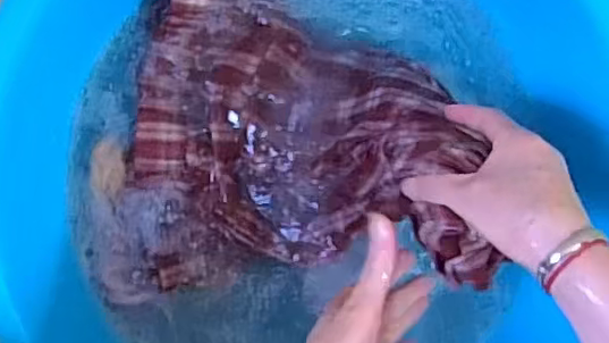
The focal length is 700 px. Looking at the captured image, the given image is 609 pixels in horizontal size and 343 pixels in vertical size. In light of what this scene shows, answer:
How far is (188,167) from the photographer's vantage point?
0.58 m

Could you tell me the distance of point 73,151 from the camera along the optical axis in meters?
0.58

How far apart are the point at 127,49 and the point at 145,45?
0.049ft

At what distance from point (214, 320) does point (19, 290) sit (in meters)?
0.16

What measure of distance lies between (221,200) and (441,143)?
212mm

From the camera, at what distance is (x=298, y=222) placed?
568 millimetres

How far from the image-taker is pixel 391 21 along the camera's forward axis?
0.60 metres

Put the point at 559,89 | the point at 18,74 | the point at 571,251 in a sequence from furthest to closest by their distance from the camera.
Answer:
the point at 559,89 > the point at 18,74 > the point at 571,251

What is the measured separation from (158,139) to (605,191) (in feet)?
1.17

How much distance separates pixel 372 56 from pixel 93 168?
0.828ft

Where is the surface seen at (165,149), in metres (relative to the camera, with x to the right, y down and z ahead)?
(-0.114, -0.018, 0.578)

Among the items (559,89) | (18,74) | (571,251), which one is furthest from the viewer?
(559,89)

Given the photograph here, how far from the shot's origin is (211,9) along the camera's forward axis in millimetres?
574

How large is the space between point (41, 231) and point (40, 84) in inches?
4.29

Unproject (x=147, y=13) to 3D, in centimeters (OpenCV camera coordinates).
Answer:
(-12.8, -13.0, 58.0)

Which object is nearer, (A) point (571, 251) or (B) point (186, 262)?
(A) point (571, 251)

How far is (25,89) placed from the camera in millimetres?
503

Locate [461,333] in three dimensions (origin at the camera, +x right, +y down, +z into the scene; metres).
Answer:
(0.138, 0.142, 0.605)

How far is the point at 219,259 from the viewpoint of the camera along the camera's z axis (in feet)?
1.91

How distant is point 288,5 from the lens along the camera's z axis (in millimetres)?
583

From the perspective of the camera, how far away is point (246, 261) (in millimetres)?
584
